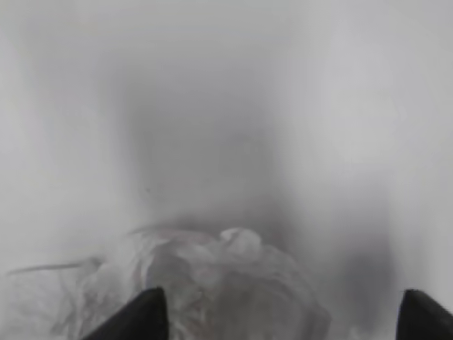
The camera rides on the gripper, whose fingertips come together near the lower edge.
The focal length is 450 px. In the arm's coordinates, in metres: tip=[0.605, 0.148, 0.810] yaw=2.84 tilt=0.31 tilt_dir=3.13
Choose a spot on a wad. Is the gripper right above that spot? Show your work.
Wad: at (228, 311)
Spot straight below the gripper: (255, 279)
Offset right in the image ≈ -0.009 m
Offset up in the image ≈ -0.011 m
Image right, in the arm's axes = (cos(yaw), sin(yaw)) = (cos(2.84), sin(2.84)) = (-0.955, 0.297)
Image up, in the arm's axes = (-sin(yaw), cos(yaw)) = (-0.297, -0.955)
Move = offset right × image right + offset up × image up = -0.009 × (-0.955, 0.297) + (-0.011) × (-0.297, -0.955) = (0.012, 0.008) m
Goal = tip + move = (0.605, 0.148) + (0.012, 0.008) = (0.617, 0.156) m
Distance to move = √(0.012² + 0.008²) = 0.014 m
Lined up (within 0.02 m)? 0.014 < 0.02, so yes
